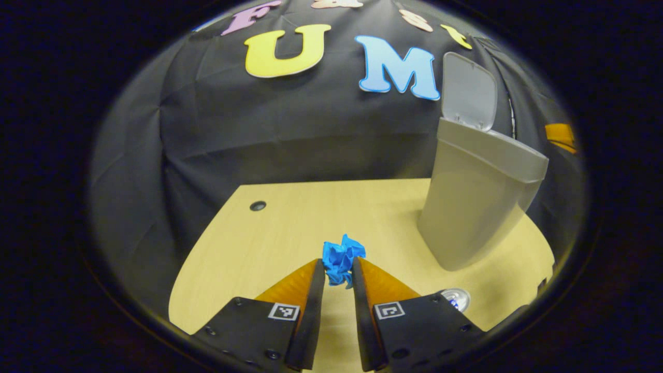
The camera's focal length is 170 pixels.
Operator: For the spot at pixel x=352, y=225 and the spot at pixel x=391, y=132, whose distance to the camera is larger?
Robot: the spot at pixel x=391, y=132
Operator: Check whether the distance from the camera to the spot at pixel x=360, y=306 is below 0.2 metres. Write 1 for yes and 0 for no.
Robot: 1
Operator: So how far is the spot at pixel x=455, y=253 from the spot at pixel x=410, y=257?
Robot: 0.104 metres
